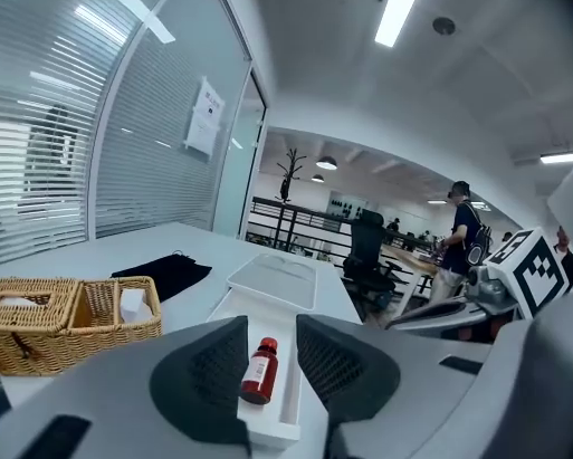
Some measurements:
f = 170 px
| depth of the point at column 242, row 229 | 2389mm |
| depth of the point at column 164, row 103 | 591mm |
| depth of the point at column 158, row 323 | 178mm |
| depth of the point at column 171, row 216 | 888mm |
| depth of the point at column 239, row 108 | 1316mm |
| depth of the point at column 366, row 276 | 1728mm |
